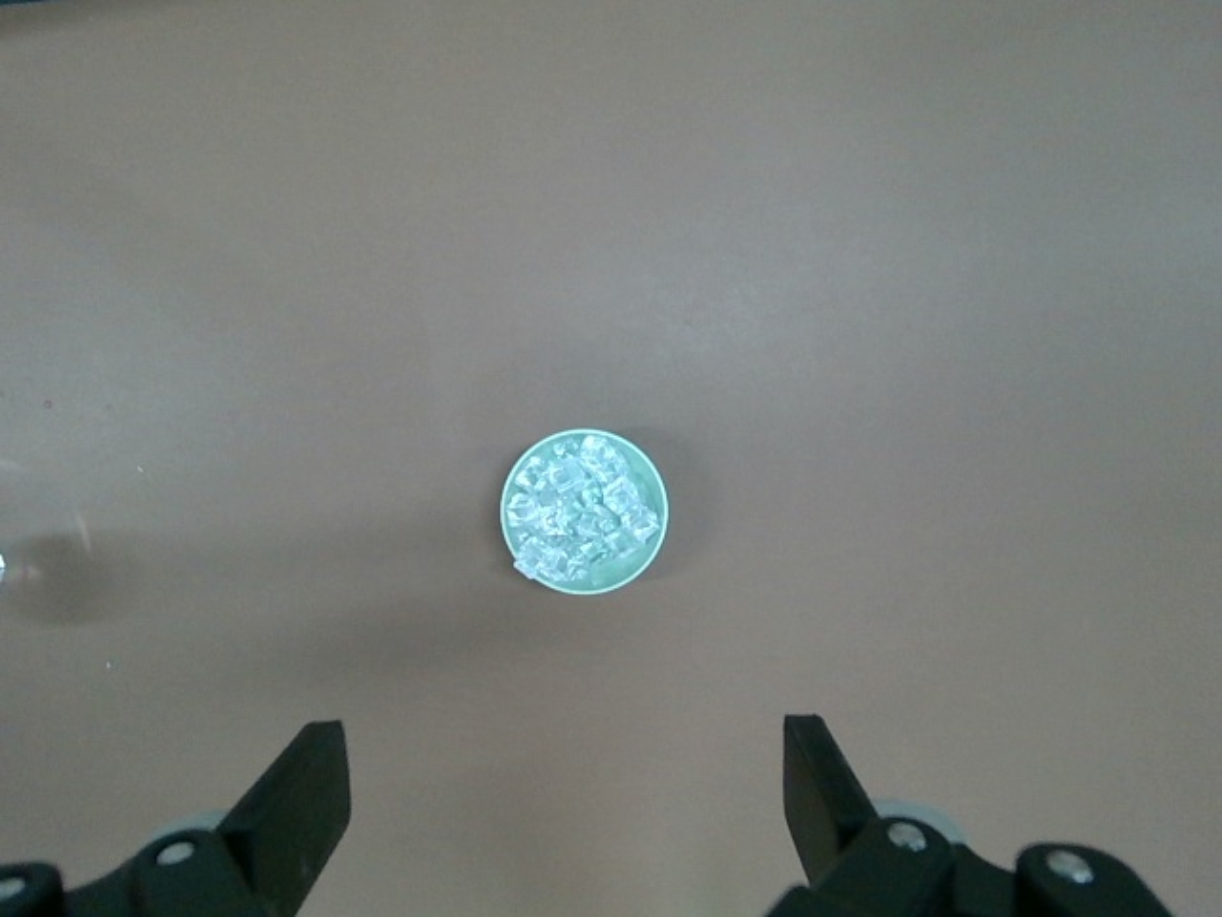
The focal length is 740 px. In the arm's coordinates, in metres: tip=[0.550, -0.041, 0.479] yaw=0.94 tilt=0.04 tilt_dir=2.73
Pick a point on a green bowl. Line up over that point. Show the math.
Green bowl: at (613, 574)
Spot straight below the gripper: (602, 493)
Error right in the image ≈ 0.008 m
Error up in the image ≈ -0.066 m
Image right, in the arm's axes = (cos(yaw), sin(yaw)) = (cos(0.94), sin(0.94)) = (0.590, 0.808)
Image up, in the arm's axes = (-sin(yaw), cos(yaw)) = (-0.808, 0.590)
Move = error right * image right + error up * image up = 0.008 * (0.590, 0.808) + (-0.066) * (-0.808, 0.590) = (0.058, -0.032) m
New position = tip + move = (0.550, -0.041) + (0.058, -0.032) = (0.608, -0.073) m
Distance to move = sqrt(0.058^2 + (-0.032)^2) = 0.066 m
Lined up to begin with (within 0.02 m)? 0.066 >= 0.02, so no
